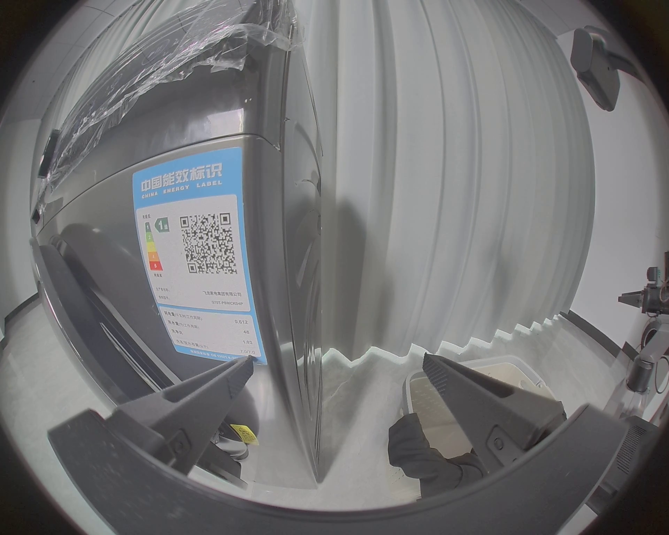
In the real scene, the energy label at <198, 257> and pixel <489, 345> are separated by 131.1 cm, point to point.
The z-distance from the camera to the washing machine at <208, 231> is 6.8 cm.
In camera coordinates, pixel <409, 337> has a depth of 75.6 cm.
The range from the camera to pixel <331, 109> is 49.9 cm.
